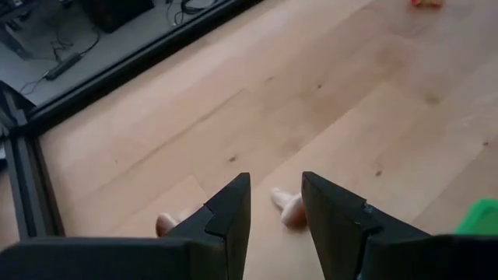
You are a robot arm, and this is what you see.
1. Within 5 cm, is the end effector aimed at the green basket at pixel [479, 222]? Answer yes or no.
No
